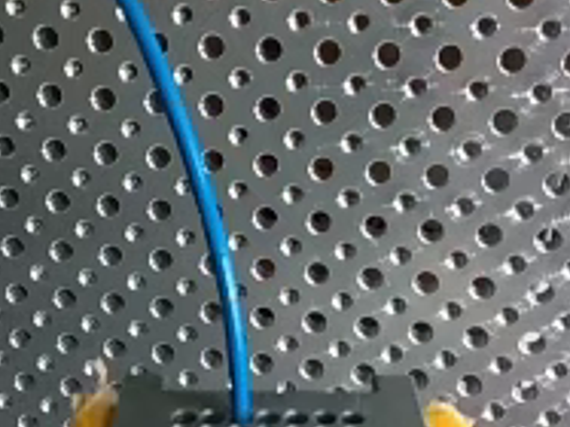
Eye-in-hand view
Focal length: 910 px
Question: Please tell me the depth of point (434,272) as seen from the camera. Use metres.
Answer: approx. 0.335 m

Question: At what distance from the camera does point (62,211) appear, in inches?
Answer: approx. 13.8 in

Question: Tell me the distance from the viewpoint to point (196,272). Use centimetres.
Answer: approx. 34.8 cm

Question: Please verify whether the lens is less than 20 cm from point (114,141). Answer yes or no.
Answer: no

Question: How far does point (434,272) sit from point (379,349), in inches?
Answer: approx. 1.5 in

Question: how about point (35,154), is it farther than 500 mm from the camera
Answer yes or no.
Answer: no

